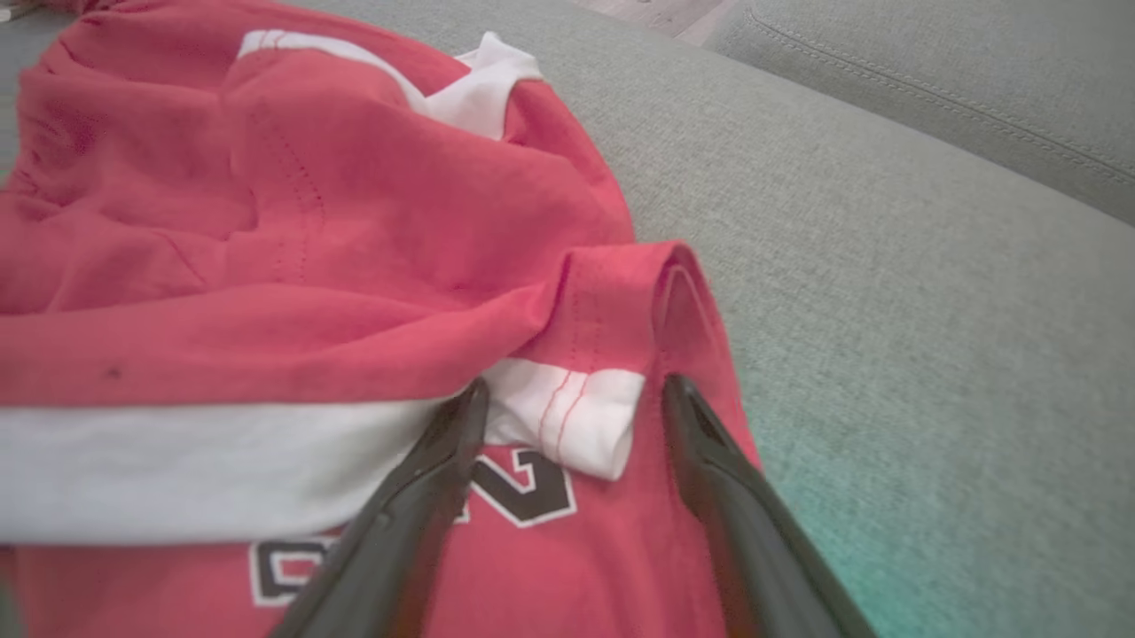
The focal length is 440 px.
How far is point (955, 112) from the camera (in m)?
0.280
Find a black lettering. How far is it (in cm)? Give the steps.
Position in the image: (523, 492)
Edge pixels: (486, 497), (567, 476)
Span in pixels = sqrt((567 - 486)**2 + (497 - 476)**2) = 84 px
Physical span ~ 1.7 cm
Depth = focal length * physical span / span in pixels = 440 * 1.7 / 84 = 8.9 cm
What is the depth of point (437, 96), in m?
0.127
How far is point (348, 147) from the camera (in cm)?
10.0
